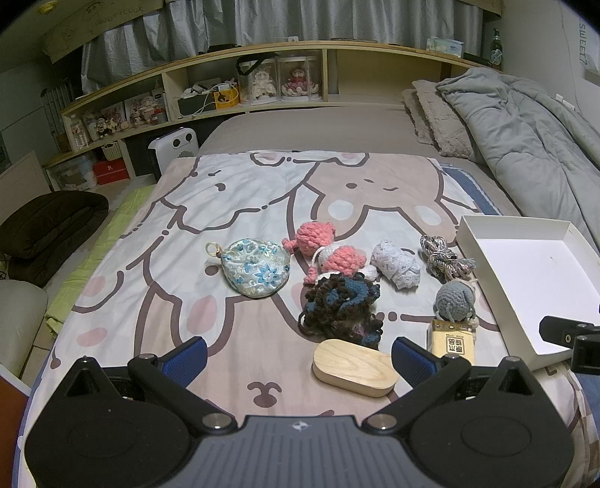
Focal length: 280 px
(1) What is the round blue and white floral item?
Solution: A small fabric pouch
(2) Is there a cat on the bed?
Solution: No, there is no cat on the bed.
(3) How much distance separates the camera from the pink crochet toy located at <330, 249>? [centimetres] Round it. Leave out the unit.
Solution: 36
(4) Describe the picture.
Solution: A black gripper faces a bed with a cartoon blanket, on which lie yarn items, a floral pouch, a wooden oval object and an empty white box, with a wooden shelf behind.
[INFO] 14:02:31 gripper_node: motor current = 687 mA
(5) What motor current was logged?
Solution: 687 mA
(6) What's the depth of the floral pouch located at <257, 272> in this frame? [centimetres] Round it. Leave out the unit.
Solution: 36
